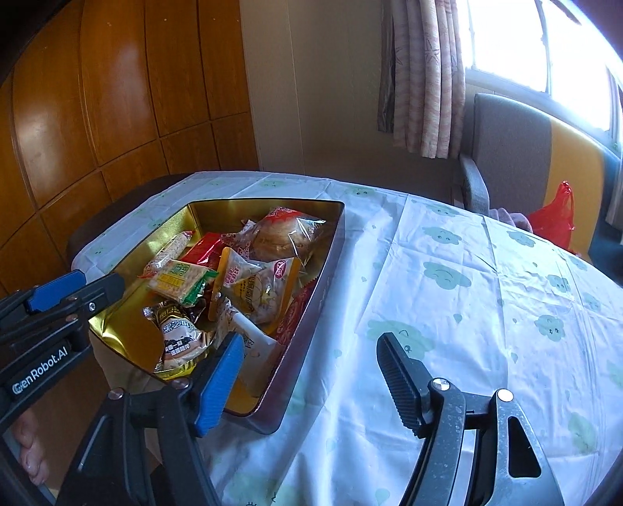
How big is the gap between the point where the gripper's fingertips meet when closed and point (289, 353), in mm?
33

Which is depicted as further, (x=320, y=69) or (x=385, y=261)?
(x=320, y=69)

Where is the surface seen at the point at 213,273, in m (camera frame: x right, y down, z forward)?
(-0.100, 0.002, 0.235)

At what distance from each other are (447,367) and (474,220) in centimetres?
32.4

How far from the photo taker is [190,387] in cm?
7.1

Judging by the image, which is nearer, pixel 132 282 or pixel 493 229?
pixel 132 282

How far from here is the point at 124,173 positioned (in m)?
0.874

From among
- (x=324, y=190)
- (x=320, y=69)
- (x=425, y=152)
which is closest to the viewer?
(x=324, y=190)

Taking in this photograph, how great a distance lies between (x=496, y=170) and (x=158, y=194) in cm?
129.3

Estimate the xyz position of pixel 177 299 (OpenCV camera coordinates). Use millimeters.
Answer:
(-131, 28, 209)

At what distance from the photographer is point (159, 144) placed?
99.3cm

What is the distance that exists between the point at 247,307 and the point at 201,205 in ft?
0.818

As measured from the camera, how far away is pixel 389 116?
102.8 cm

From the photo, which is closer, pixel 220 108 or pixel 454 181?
pixel 454 181

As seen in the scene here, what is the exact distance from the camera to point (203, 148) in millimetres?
1275

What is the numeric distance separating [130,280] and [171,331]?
0.578ft

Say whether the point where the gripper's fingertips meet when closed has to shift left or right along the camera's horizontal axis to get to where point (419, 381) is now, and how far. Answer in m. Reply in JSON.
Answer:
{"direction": "right", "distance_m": 0.039}

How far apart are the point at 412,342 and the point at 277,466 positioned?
6.41 inches

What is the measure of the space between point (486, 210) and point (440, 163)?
76.0cm

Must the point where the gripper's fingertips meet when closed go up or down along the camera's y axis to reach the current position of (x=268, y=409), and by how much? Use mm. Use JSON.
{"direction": "down", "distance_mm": 49}

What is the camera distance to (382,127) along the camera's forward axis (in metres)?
1.095

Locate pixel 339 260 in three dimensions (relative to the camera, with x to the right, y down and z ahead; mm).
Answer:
(36, -14, 294)

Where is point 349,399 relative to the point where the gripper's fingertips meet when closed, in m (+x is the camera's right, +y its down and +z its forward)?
(0.030, 0.066, 0.040)

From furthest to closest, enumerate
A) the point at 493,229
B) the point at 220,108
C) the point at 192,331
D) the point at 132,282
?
1. the point at 220,108
2. the point at 493,229
3. the point at 132,282
4. the point at 192,331

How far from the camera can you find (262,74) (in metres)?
1.230

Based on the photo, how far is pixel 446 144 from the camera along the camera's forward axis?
839 millimetres

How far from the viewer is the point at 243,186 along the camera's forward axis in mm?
536
